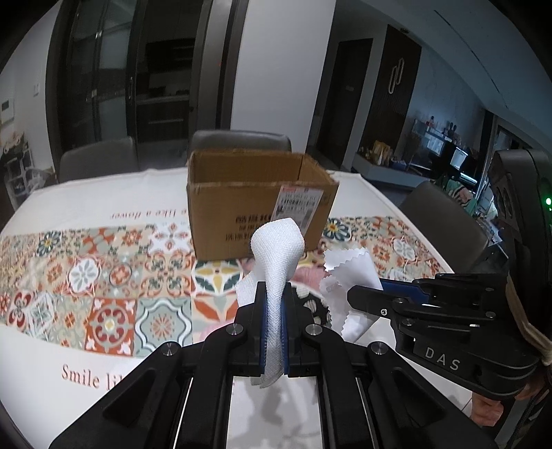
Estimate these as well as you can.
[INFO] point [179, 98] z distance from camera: 96 inches
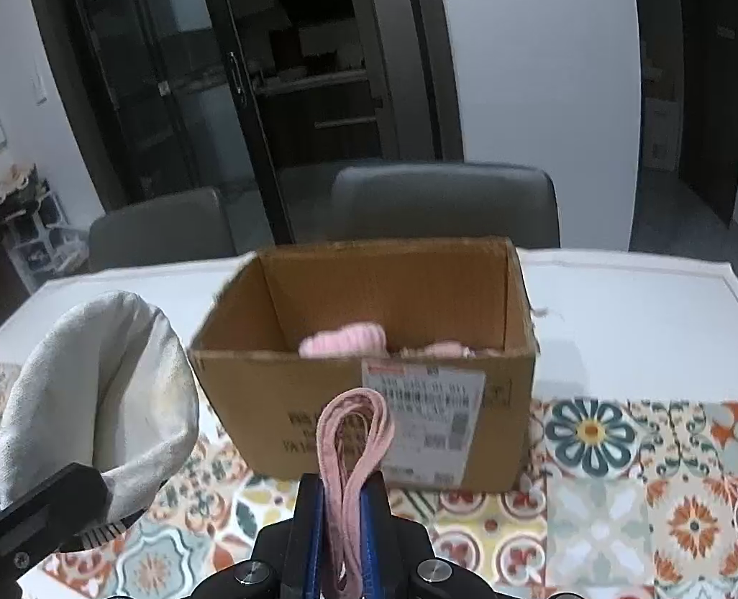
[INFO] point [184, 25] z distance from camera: 55 inches
